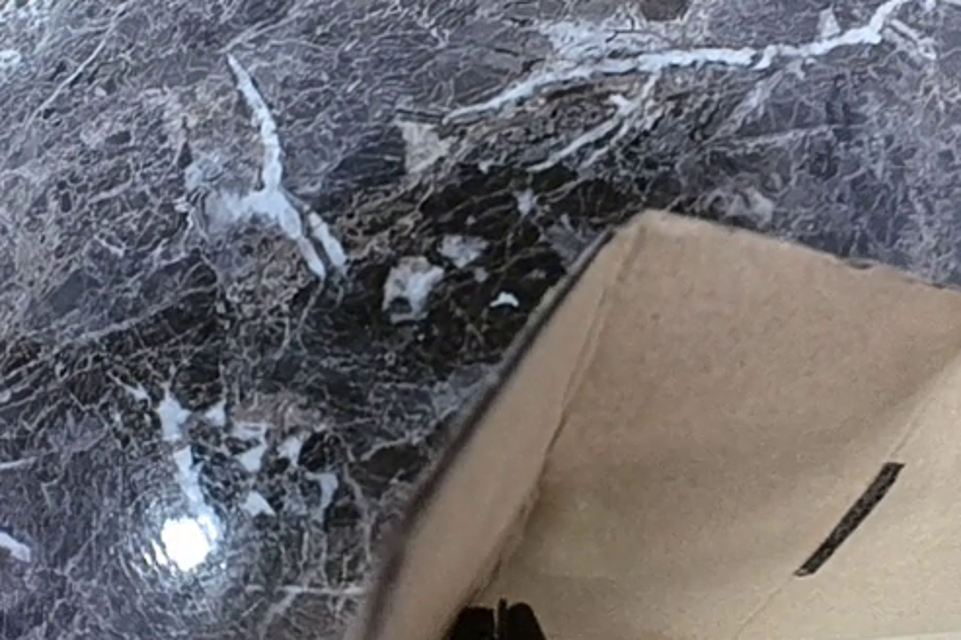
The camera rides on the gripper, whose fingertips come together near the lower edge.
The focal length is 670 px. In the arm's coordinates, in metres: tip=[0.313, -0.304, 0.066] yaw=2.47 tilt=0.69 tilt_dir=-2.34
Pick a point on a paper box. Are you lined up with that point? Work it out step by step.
Paper box: pixel (942, 553)
Spot straight below the gripper: (478, 576)
Offset right in the image: about 0.133 m
Offset up in the image: about -0.010 m, after correcting for the viewing angle (in raw pixels, the point is above the landing spot)
Image right, in the arm's axes = (cos(yaw), sin(yaw)) = (cos(2.47), sin(2.47)) = (-0.783, 0.622)
Image up, in the arm's axes = (-sin(yaw), cos(yaw)) = (-0.622, -0.783)
Move = offset right * image right + offset up * image up = 0.133 * (-0.783, 0.622) + (-0.010) * (-0.622, -0.783) = (-0.098, 0.091) m
New position = tip + move = (0.313, -0.304) + (-0.098, 0.091) = (0.215, -0.213) m
Length of the move = sqrt((-0.098)^2 + 0.091^2) = 0.134 m
Lined up (within 0.02 m)? 0.134 >= 0.02, so no
